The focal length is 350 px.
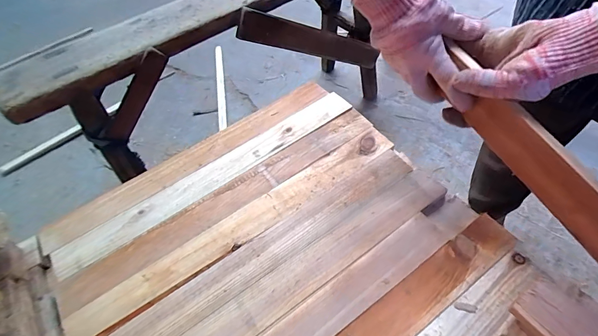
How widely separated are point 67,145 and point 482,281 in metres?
1.27

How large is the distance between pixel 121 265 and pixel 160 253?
5.1 cm

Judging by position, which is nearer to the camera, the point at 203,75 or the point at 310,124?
the point at 310,124

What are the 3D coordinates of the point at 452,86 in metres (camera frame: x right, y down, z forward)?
(0.171, -0.091, 0.388)

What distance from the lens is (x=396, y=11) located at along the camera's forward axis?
39.3cm

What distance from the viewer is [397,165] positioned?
51.3 cm

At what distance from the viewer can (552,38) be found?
1.118ft

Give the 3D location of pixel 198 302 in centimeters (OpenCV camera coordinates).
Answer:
(-12.1, 16.3, 41.9)

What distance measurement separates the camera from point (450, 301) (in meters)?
0.40

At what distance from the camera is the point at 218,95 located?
1.25m

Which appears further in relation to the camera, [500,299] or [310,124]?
[310,124]

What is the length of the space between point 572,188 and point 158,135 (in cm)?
111.6

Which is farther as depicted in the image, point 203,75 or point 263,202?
point 203,75

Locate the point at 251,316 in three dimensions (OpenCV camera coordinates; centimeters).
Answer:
(-5.5, 17.2, 40.2)

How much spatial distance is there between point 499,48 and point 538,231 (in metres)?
0.64

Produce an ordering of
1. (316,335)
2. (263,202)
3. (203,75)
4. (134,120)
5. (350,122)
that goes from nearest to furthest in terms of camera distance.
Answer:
(316,335)
(263,202)
(350,122)
(134,120)
(203,75)

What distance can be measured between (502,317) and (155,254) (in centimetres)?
42.5

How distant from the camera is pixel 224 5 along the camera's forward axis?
0.76 metres

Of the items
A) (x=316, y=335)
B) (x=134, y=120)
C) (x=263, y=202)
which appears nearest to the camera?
(x=316, y=335)

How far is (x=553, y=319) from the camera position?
13.82 inches

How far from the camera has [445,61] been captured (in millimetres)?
394

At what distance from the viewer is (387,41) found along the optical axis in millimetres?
418

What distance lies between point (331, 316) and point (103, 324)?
27.1 cm
